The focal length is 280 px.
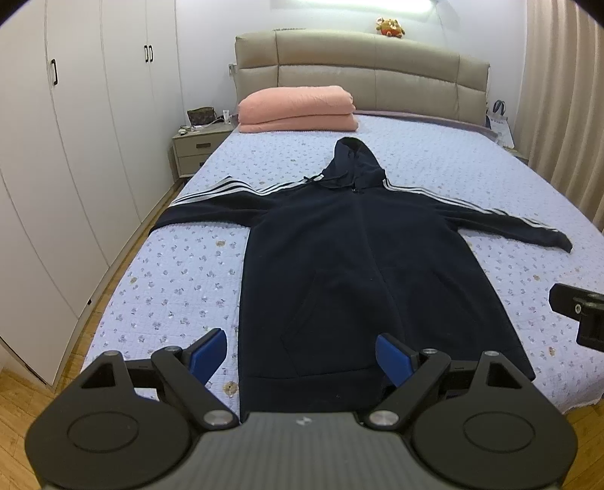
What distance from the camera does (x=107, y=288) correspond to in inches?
47.85

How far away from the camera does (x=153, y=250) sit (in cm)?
59.0

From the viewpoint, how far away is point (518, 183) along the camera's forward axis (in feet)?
3.259

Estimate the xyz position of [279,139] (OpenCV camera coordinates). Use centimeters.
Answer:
(-10.2, -48.9, 124.5)

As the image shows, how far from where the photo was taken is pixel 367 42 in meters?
1.548

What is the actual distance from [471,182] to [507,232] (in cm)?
36.8

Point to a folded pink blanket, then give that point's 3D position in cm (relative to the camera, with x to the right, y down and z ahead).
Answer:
(298, 109), at (-2.0, -70.2, 134.4)

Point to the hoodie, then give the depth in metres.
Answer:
(340, 264), 0.509 metres

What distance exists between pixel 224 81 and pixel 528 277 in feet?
7.419

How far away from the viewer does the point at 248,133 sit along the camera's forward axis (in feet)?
4.503

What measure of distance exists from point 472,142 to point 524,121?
41.51 inches

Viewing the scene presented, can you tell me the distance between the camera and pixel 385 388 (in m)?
0.318

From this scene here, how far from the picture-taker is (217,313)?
1.471ft

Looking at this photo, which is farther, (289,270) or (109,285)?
(109,285)

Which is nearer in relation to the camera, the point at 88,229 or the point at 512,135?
the point at 88,229

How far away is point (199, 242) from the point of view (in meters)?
0.606

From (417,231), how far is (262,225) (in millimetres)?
343

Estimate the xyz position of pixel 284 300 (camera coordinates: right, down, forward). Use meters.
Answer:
(-0.028, 0.089, 0.447)

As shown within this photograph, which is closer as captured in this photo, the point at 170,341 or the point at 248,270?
the point at 170,341

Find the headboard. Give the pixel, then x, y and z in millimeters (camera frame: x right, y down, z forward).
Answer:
(377, 75), at (524, -1196, 1672)
